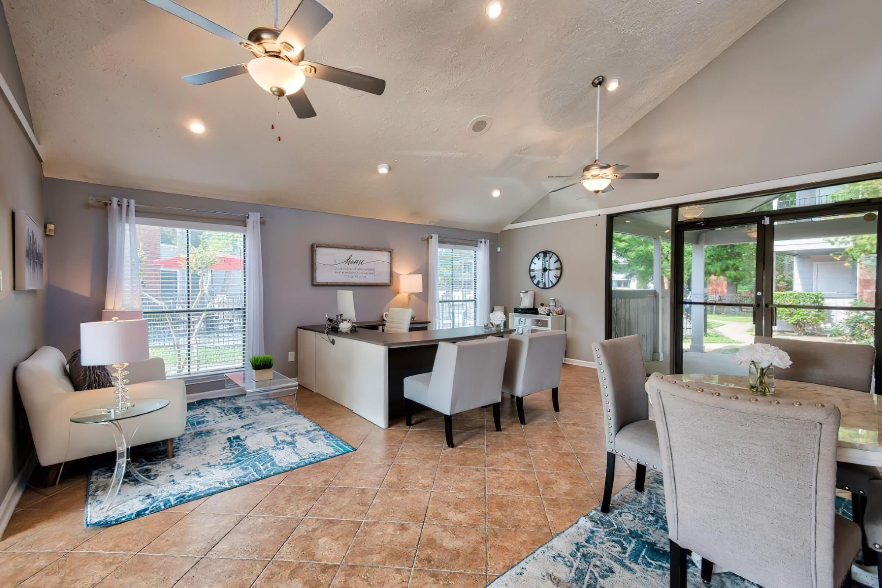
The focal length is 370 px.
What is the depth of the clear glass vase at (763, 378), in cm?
174.5
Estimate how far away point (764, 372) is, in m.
1.696
